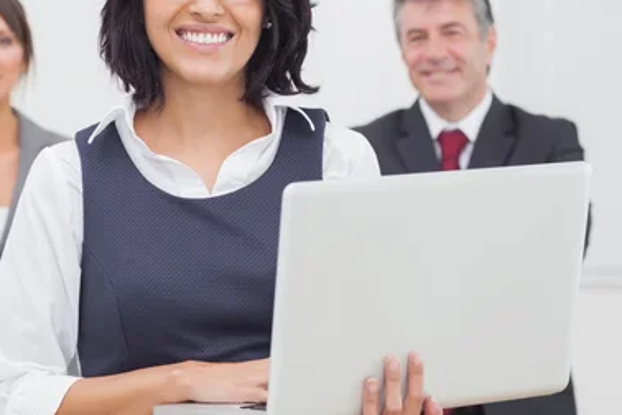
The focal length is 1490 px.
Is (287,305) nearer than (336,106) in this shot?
Yes

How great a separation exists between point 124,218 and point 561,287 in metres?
0.54

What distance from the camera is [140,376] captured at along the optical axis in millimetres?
1763

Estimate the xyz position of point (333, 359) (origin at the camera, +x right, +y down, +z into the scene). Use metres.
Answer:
(0.02, 0.16, 1.61)

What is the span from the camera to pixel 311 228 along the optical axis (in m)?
1.56

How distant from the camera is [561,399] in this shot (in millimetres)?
3351

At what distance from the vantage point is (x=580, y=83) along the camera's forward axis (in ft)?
15.5

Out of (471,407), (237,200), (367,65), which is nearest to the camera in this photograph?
(237,200)

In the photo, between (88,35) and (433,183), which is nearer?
(433,183)

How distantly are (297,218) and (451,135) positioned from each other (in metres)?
2.00

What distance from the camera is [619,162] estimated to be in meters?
4.73

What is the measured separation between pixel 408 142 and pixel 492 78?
4.54ft

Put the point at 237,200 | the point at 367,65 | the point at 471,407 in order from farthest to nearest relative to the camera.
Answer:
the point at 367,65 > the point at 471,407 > the point at 237,200

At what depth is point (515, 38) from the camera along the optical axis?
4.72 meters

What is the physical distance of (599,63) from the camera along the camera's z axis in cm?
473

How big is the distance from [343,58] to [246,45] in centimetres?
297

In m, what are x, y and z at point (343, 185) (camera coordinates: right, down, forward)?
(0.03, -0.02, 1.56)

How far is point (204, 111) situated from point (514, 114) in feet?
5.53

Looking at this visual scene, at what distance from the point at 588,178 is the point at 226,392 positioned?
499 mm

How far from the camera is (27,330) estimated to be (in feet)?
5.91

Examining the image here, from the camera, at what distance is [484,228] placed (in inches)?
66.1

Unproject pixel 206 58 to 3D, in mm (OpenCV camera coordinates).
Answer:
(-131, -187, 1865)

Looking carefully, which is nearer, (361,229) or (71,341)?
(361,229)
